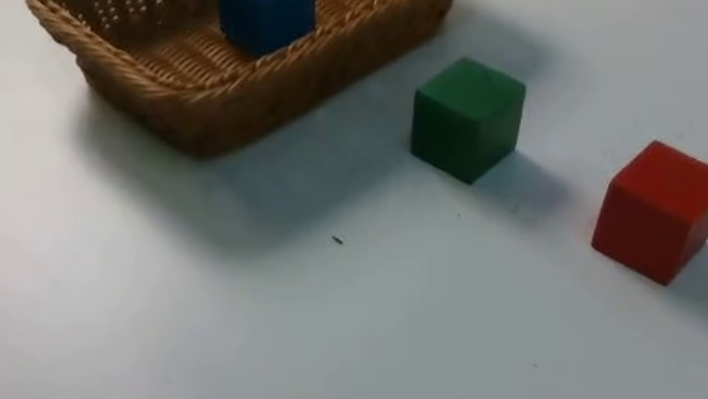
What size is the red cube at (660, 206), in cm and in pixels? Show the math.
True size ≈ 6.8 cm
Edge pixels: (630, 266), (686, 156)
Size in pixels = √((686 - 630)² + (266 - 156)²) = 123 px
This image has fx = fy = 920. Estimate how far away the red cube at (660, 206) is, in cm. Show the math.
Distance from the camera = focal length · true size / size in pixels = 920 · 6.8 / 123 = 50.9 cm
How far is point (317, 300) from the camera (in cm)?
52.2
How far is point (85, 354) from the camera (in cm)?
49.8
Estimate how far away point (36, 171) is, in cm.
59.9
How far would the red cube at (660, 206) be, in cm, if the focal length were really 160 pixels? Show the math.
Distance from the camera = focal length · true size / size in pixels = 160 · 6.8 / 123 = 8.8 cm
